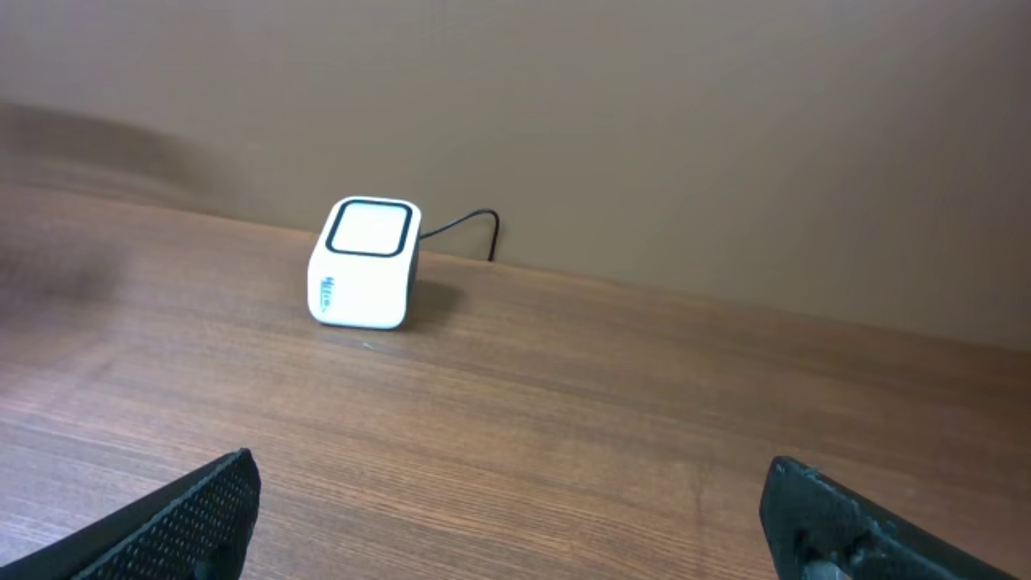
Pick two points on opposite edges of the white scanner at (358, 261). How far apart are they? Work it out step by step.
Actual size ≈ 9.4 cm
Edges: (311, 257), (417, 267)
Size in pixels = √((417 - 311)² + (267 - 257)²) = 106 px
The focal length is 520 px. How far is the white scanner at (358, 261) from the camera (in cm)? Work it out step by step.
Distance from the camera = focal length · actual size / size in pixels = 520 · 9.4 / 106 = 46.1 cm
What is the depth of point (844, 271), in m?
0.571
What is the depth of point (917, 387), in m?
0.482
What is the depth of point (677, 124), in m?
0.539
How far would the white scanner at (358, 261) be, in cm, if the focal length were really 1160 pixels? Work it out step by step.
Distance from the camera = focal length · actual size / size in pixels = 1160 · 9.4 / 106 = 102.9 cm
